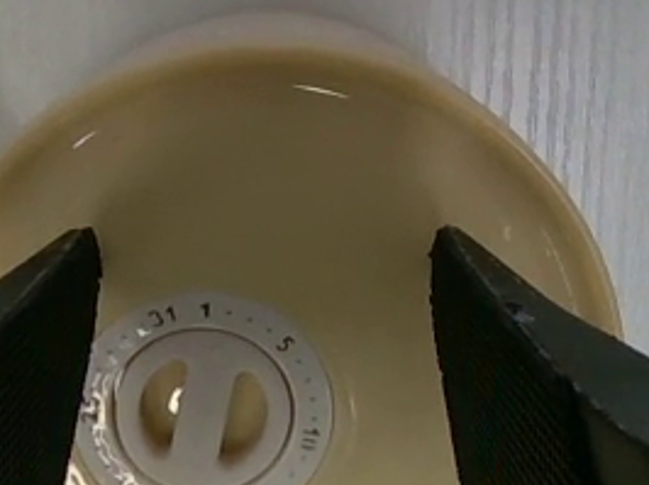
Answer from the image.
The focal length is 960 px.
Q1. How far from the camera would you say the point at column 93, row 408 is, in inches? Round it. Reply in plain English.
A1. In this image, the depth of the point at column 93, row 408 is roughly 6in.

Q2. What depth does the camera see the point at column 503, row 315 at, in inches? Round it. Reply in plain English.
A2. The z-distance from the camera to the point at column 503, row 315 is 4in.

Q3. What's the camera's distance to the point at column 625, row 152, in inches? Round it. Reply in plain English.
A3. The picture puts the point at column 625, row 152 at a depth of 9in.

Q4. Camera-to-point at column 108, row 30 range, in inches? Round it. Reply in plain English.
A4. The depth of the point at column 108, row 30 is 8in.

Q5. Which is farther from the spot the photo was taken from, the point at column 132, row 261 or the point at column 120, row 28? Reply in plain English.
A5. Between the point at column 132, row 261 and the point at column 120, row 28, the one lying at greater depth is the point at column 120, row 28.

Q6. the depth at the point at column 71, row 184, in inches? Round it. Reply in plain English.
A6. Looking through the camera, the point at column 71, row 184 is about 6in away.

